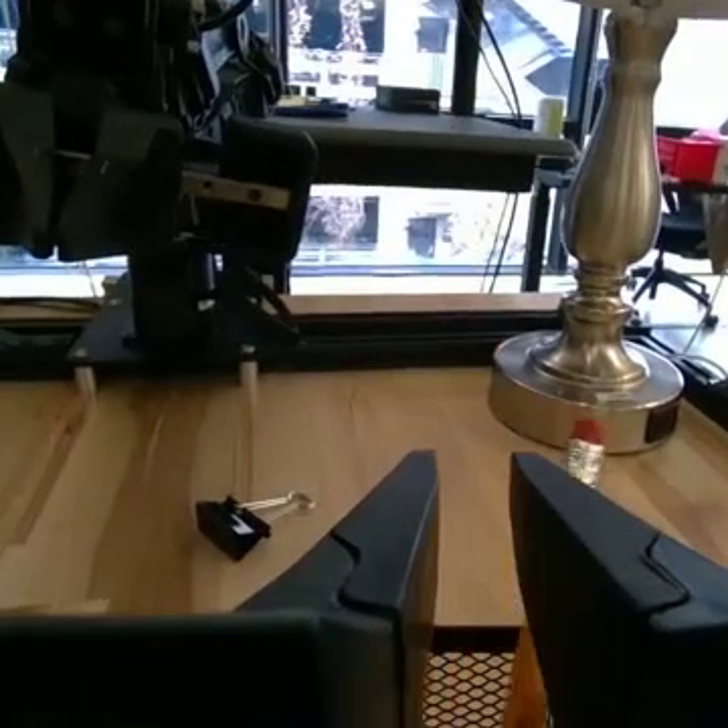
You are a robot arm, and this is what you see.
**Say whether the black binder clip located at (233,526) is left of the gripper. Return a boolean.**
true

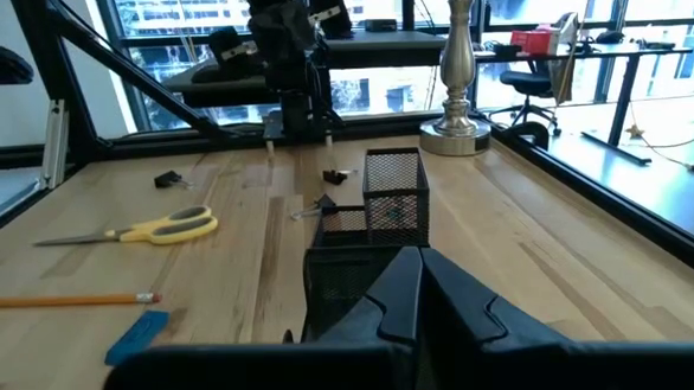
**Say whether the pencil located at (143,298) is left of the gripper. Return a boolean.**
true

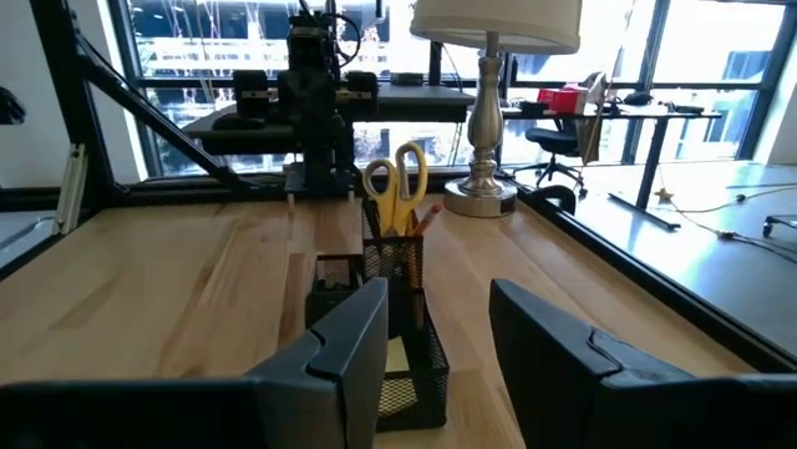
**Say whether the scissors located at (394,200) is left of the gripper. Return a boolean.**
true

